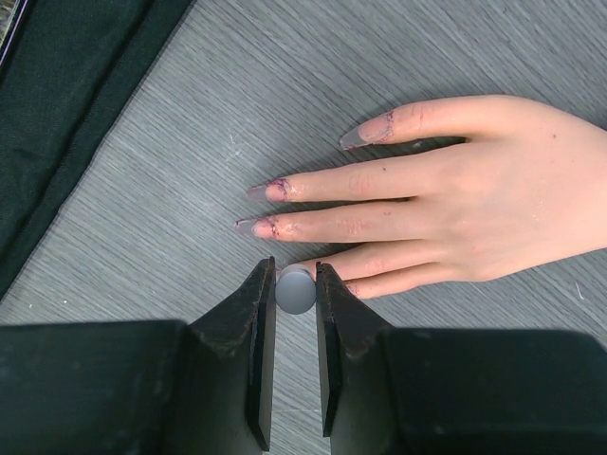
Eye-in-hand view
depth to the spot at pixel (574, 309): 215 mm.
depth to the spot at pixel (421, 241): 170 mm.
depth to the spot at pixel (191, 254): 195 mm.
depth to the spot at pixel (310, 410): 225 mm.
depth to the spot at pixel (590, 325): 218 mm.
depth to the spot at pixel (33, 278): 195 mm.
